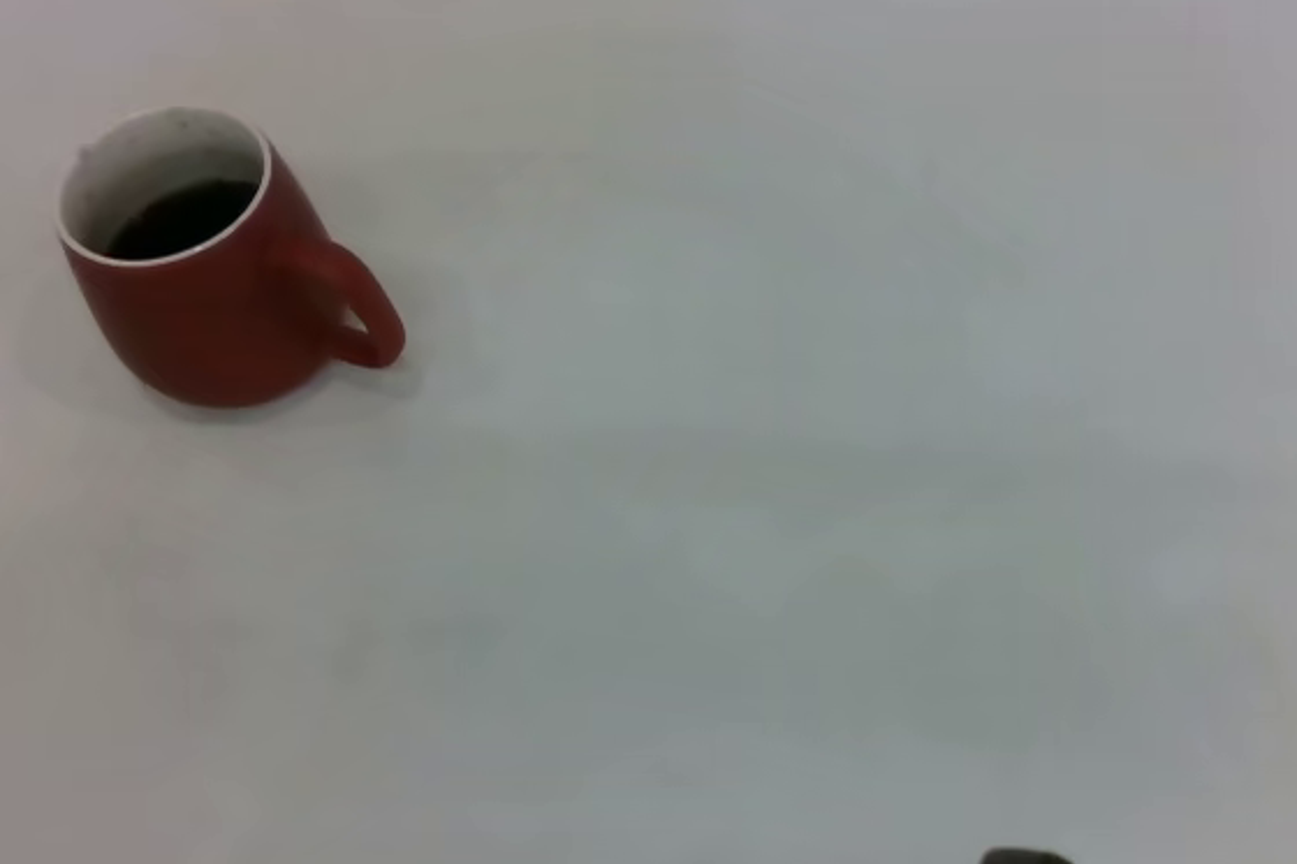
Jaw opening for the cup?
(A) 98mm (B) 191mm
(A)
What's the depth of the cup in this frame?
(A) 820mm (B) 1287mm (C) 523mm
(C)
